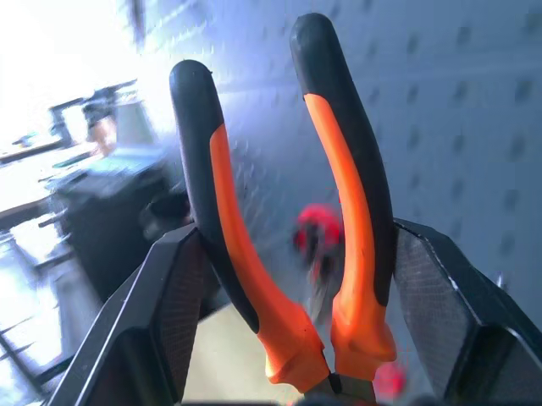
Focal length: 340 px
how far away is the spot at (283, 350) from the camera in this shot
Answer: I'd estimate 9.1 cm.
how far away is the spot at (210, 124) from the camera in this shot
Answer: I'd estimate 8.8 cm.
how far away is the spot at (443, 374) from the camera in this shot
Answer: I'd estimate 6.9 cm.
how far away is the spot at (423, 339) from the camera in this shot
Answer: I'd estimate 7.8 cm.
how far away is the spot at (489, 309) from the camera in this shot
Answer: I'd estimate 6.1 cm.
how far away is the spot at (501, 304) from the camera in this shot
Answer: I'd estimate 6.3 cm.
